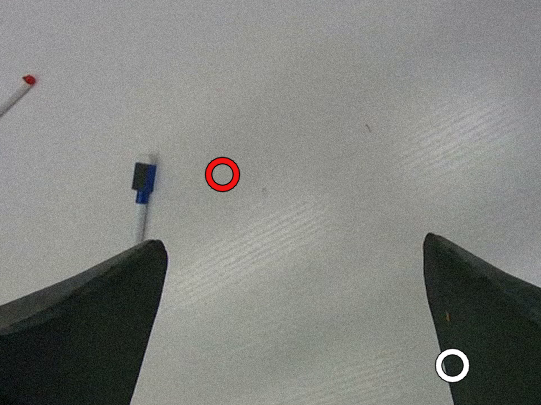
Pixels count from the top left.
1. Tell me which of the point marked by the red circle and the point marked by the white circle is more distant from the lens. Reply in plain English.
The point marked by the red circle is the more distant one.
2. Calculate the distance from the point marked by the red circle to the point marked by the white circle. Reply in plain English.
Roughly 26.1 cm in a straight line.
